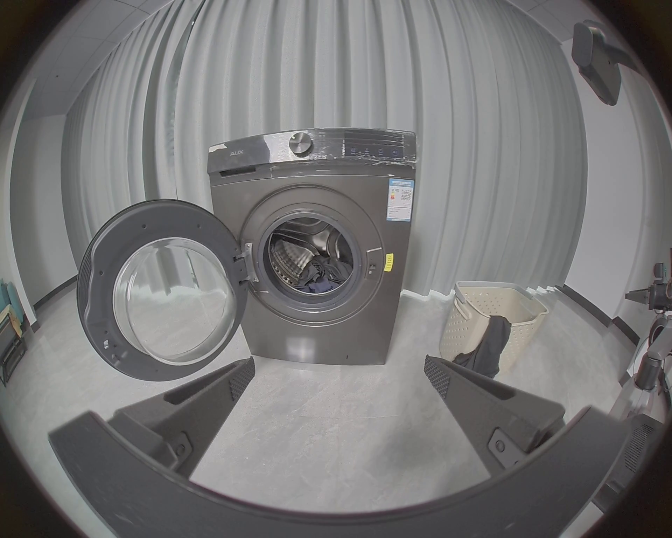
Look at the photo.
I need to know if point (283, 249) is closer than 2 metres to the camera. Yes or no?
Yes

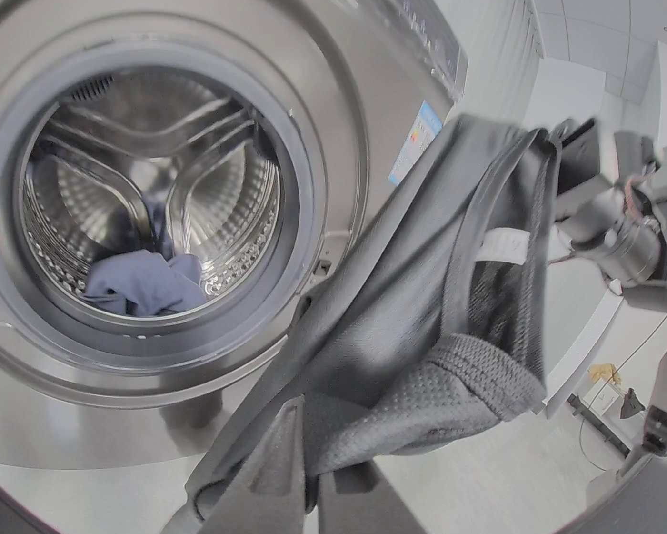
I need to know if point (379, 169) is closer than 0.6 metres to the camera. Yes or no?
Yes

